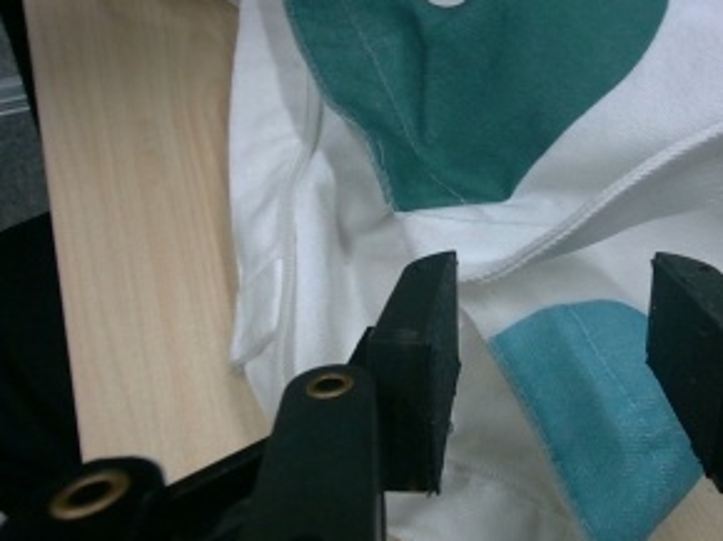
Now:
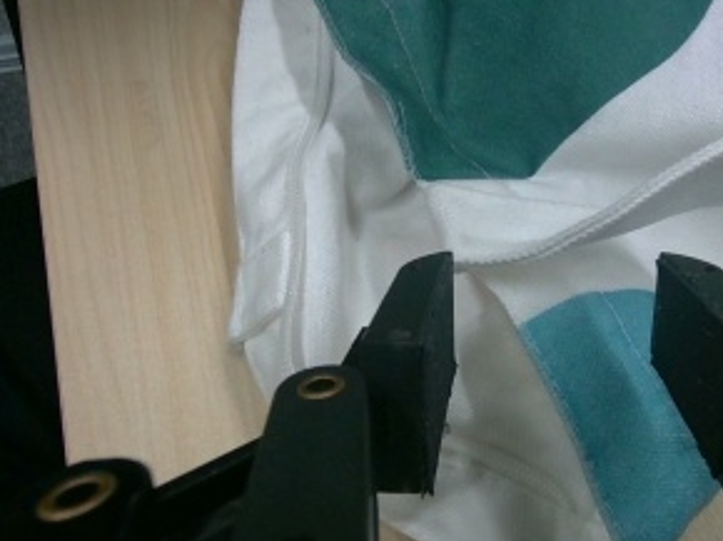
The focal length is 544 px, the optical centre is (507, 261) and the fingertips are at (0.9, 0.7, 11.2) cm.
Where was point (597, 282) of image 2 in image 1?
[564, 295]
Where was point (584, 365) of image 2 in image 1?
[551, 373]
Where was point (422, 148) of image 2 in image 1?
[401, 181]
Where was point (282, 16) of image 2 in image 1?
[276, 53]
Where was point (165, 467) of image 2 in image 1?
[175, 472]
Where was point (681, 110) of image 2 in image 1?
[637, 130]
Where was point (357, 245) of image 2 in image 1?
[347, 268]
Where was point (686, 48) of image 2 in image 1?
[639, 70]
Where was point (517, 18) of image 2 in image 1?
[484, 53]
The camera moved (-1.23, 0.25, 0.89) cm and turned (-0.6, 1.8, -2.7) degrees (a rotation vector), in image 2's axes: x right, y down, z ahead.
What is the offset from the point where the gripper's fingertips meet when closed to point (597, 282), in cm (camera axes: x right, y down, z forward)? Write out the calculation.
In image 1: (564, 295)
Lens distortion: small
Corrected for the turn = (564, 295) rotated by (0.6, -1.8, 2.7) degrees = (545, 291)
Disparity in x = 545 - 597 = -52 px
Pixels from centre = 545 - 507 = 38 px
Depth = (focal length * move right - pixels from centre * move ahead) / disparity = (544 * (-1.23) - 38 * 0.89) / (-52) = (-669.12 - 33.82) / (-52) = -702.94 / (-52) = 13.5 cm
Right of the camera = (x - centre x) * depth / focal length = (597 - 507) * 13.5 / 544 = 2.2 cm
Down from the camera = (y - centre y) * depth / focal length = (282 - 261) * 13.5 / 544 = 0.5 cm
Offset = (right, down, depth) - fingertips = (2.2, 0.5, 13.5) - (0.9, 0.7, 11.2) = (1.3, -0.2, 2.3) cm
Is that point where the fingertips would close? no
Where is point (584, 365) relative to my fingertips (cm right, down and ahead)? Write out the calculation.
In image 1: (551, 373)
Lens distortion: small
Corrected for the turn = (551, 373) rotated by (0.6, -1.8, 2.7) degrees = (529, 368)
Disparity in x = 529 - 584 = -55 px
Pixels from centre = 529 - 507 = 22 px
Depth = (focal length * move right - pixels from centre * move ahead) / disparity = (544 * (-1.23) - 22 * 0.89) / (-55) = (-669.12 - 19.58) / (-55) = -688.7 / (-55) = 12.5 cm
Right of the camera = (x - centre x) * depth / focal length = (584 - 507) * 12.5 / 544 = 1.8 cm
Down from the camera = (y - centre y) * depth / focal length = (365 - 261) * 12.5 / 544 = 2.4 cm
Offset = (right, down, depth) - fingertips = (1.8, 2.4, 12.5) - (0.9, 0.7, 11.2) = (0.9, 1.7, 1.3) cm
Is that point where the fingertips would close? no
